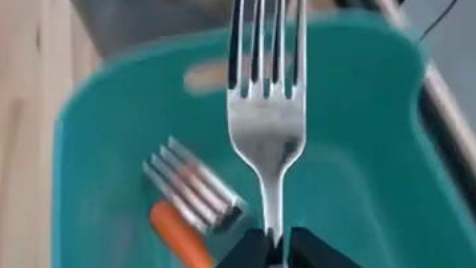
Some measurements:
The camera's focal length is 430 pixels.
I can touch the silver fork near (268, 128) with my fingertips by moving 0.1 inches left, 1.0 inches up and 0.7 inches forward.
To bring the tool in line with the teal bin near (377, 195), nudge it right.
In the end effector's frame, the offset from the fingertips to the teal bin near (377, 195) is 2.3 inches right, 1.2 inches down and 4.0 inches forward.
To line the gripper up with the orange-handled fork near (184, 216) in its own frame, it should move 1.5 inches left and 1.6 inches down.
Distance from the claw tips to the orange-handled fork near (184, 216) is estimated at 4.3 inches.
